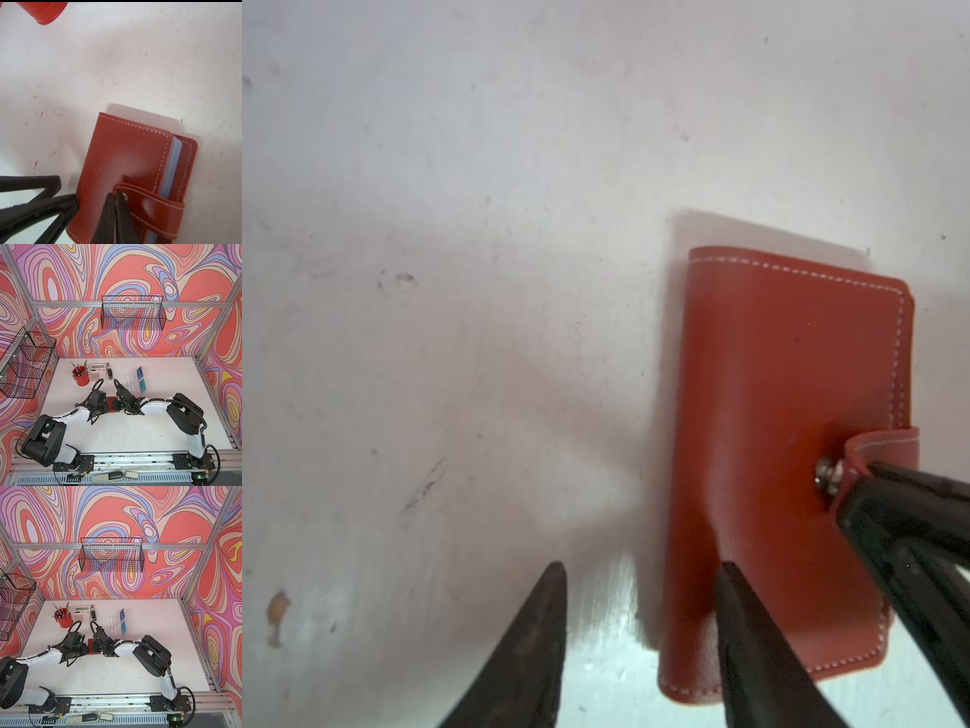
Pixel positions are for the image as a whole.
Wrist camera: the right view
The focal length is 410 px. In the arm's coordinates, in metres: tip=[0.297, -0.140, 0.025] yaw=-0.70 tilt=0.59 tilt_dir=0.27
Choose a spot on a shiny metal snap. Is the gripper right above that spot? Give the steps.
Shiny metal snap: pixel (826, 472)
Going straight down, the gripper lands at: (621, 562)
Gap right in the image ≈ 0.056 m
Gap up in the image ≈ 0.021 m
Image right, in the arm's axes = (cos(yaw), sin(yaw)) = (cos(-0.70), sin(-0.70)) = (0.765, -0.644)
Image up, in the arm's axes = (-sin(yaw), cos(yaw)) = (0.644, 0.765)
Move = gap right × image right + gap up × image up = 0.056 × (0.765, -0.644) + 0.021 × (0.644, 0.765) = (0.056, -0.020) m
New position = tip + move = (0.297, -0.140) + (0.056, -0.020) = (0.353, -0.160) m
Length of the move = √(0.056² + (-0.020)²) = 0.059 m
Lined up (within 0.02 m)? 0.059 ≥ 0.02, so no
